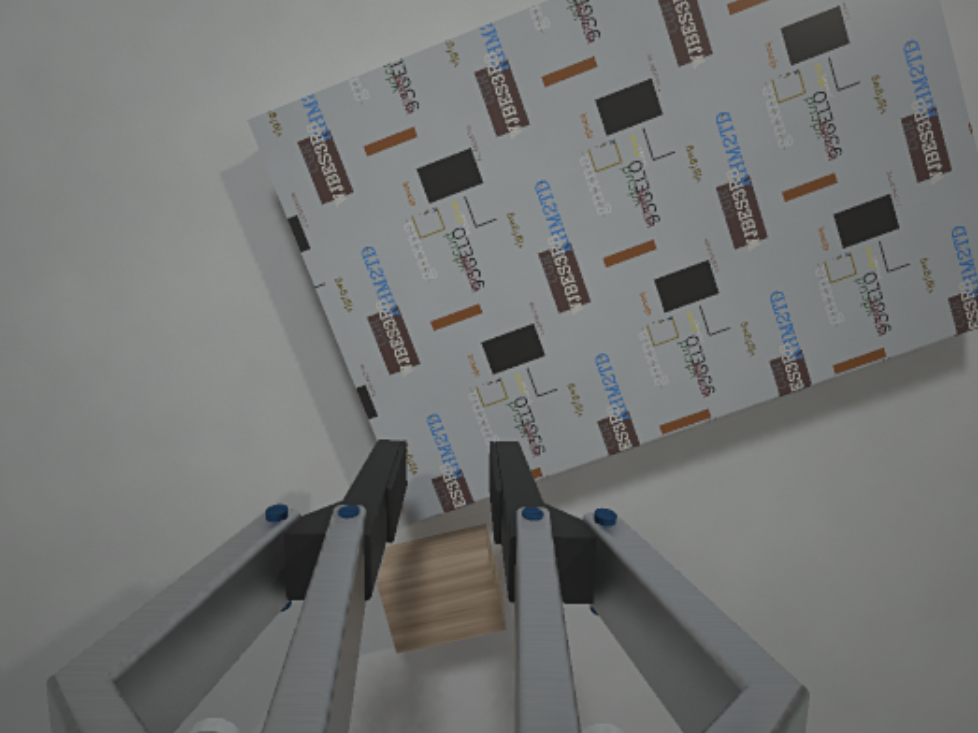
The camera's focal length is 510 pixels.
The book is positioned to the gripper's right.
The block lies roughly 0.060 metres from the fingertips.
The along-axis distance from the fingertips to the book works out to 0.026 metres.
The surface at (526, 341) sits 0.174 metres from the camera.
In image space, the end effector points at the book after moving up.
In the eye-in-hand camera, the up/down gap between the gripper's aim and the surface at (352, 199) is 0.081 metres up.
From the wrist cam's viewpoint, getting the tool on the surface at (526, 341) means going up.
